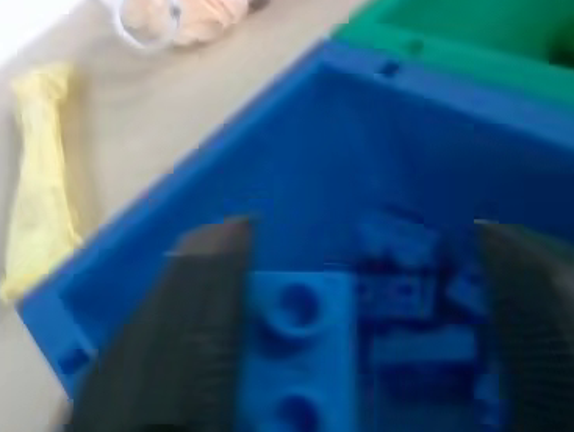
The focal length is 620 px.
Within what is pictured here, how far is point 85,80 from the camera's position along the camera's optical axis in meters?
0.453

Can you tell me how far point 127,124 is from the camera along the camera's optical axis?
38.1 cm

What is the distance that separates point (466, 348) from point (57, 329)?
0.382 ft

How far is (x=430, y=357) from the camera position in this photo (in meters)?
0.189

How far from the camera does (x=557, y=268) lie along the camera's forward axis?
0.074m

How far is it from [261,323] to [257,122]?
95 millimetres

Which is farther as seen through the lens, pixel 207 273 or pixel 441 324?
pixel 441 324

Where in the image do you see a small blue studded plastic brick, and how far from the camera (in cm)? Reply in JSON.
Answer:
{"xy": [296, 407], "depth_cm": 9.0}

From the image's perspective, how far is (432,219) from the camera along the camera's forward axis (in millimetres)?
205

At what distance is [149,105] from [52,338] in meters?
0.262

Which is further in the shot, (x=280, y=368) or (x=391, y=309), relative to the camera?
(x=391, y=309)

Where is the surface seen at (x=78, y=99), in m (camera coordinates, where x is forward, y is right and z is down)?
(0.433, -0.144, -0.081)

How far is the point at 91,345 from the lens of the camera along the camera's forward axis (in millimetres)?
149

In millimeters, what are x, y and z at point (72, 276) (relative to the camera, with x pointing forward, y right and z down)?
(160, -54, 15)

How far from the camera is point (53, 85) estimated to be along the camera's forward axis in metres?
0.445

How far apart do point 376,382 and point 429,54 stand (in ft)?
0.338

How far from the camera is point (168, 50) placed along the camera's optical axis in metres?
0.435

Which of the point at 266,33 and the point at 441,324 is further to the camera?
the point at 266,33
